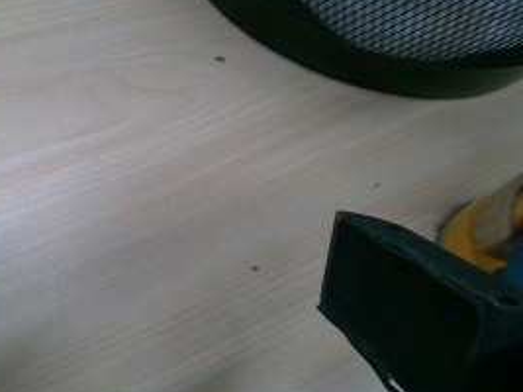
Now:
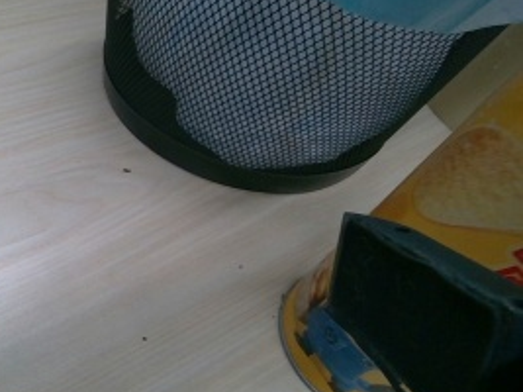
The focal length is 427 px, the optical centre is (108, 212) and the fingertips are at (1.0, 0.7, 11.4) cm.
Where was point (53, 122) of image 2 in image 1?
out of view
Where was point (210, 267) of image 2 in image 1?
[337, 183]
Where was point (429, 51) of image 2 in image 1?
out of view
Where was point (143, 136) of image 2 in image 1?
[243, 16]
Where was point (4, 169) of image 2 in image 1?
[62, 49]
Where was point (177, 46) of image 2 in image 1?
out of view
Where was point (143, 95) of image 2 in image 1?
out of view
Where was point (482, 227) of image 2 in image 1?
out of view
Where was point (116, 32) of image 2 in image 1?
out of view
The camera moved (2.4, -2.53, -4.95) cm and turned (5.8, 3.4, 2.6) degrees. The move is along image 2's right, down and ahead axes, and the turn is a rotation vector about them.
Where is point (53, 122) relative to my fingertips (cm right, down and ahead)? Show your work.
Same point in image 1: out of view, so can't triangulate
Depth by eye ~ 25.7 cm
Right of the camera = (x - centre x) * depth / focal length = (53 - 108) * 25.7 / 427 = -3.3 cm
Down from the camera = (y - centre y) * depth / focal length = (122 - 212) * 25.7 / 427 = -5.4 cm
Offset = (right, down, depth) - fingertips = (-3.3, -5.4, 25.7) - (1.0, 0.7, 11.4) = (-4.3, -6.1, 14.3) cm
Would closing now pinch that exact spot? no
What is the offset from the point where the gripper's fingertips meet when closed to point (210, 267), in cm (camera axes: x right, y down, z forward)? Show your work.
Same point in image 1: (337, 183)
Lens distortion: small
With the camera's turn undone = (337, 183) rotated by (-5.8, -3.4, -2.6) degrees = (304, 217)
Parallax in x = 304 - 210 = 94 px
Pixels from centre = 304 - 108 = 196 px
Depth = (focal length * move right - pixels from centre * move ahead) / parallax = (427 * 2.4 - 196 * (-4.95)) / 94 = (1024.8 - (-970.2)) / 94 = 1995 / 94 = 21.2 cm
Right of the camera = (x - centre x) * depth / focal length = (210 - 108) * 21.2 / 427 = 5.1 cm
Down from the camera = (y - centre y) * depth / focal length = (267 - 212) * 21.2 / 427 = 2.7 cm
Offset = (right, down, depth) - fingertips = (5.1, 2.7, 21.2) - (1.0, 0.7, 11.4) = (4.1, 2.0, 9.8) cm
Would closing now pinch that exact spot? no
